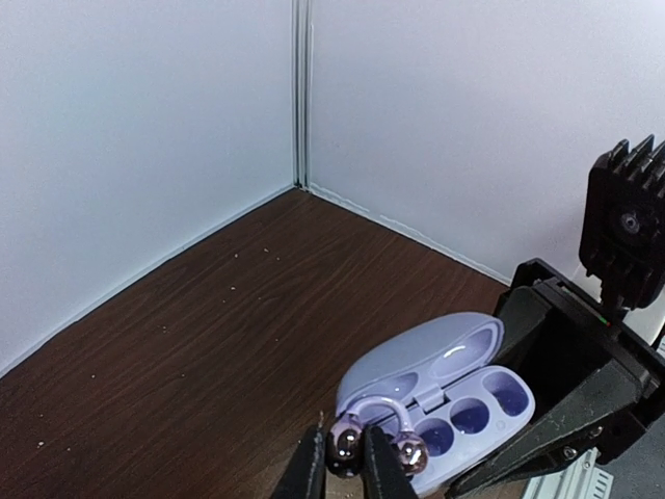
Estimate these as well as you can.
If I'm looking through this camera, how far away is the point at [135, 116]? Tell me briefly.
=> About 0.481 m from the camera.
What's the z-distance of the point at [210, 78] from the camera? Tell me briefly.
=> Maybe 0.564 m.
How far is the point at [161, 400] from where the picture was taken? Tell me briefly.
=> Its depth is about 0.411 m.
